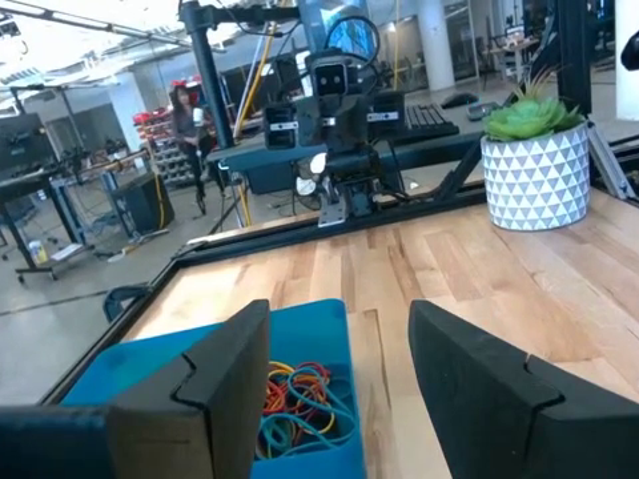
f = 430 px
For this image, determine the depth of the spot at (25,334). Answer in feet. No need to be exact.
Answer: 9
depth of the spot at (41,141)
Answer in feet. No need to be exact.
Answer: 13
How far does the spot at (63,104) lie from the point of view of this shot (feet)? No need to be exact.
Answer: 14
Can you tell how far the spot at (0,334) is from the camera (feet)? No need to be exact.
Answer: 9
